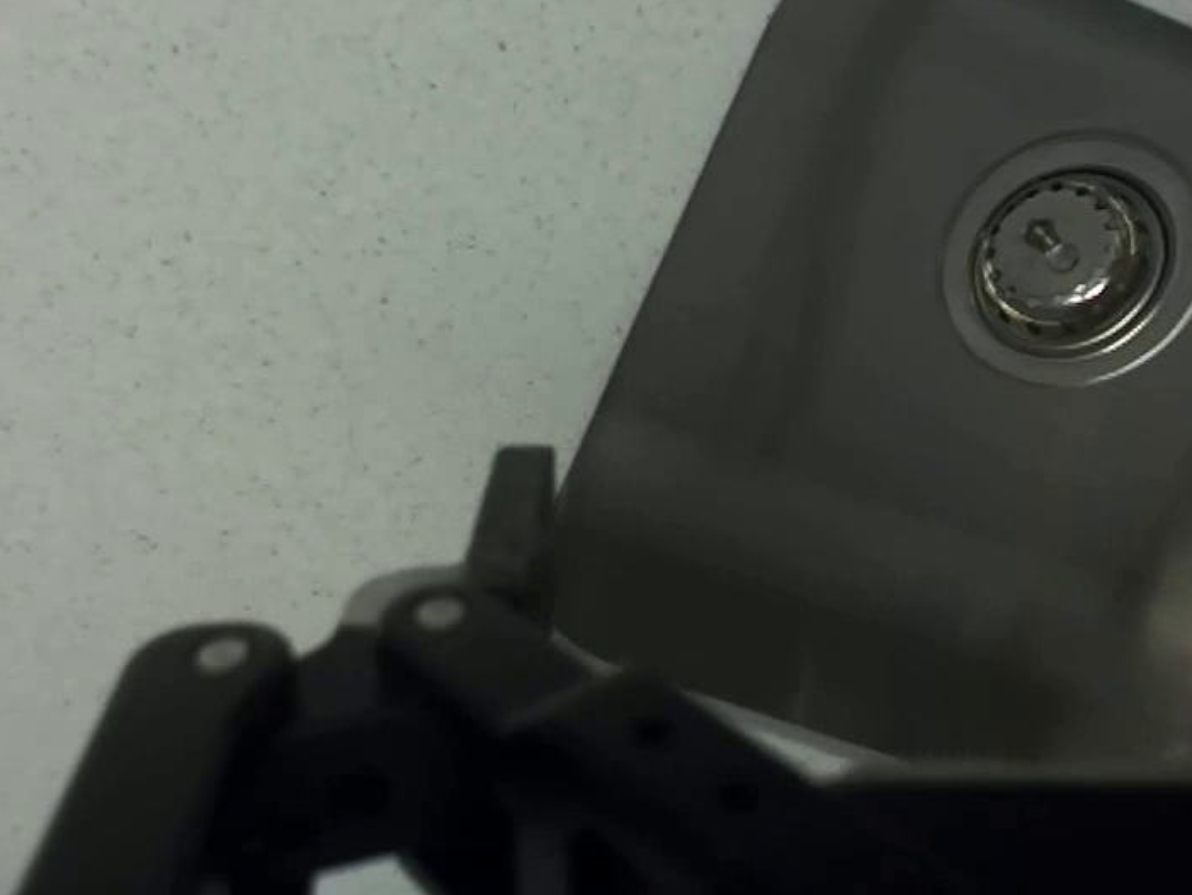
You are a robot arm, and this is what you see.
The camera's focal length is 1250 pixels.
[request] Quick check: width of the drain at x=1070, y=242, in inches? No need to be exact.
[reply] It measures about 3 in.
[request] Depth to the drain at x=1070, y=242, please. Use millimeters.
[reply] The camera is 542 mm from the drain at x=1070, y=242.
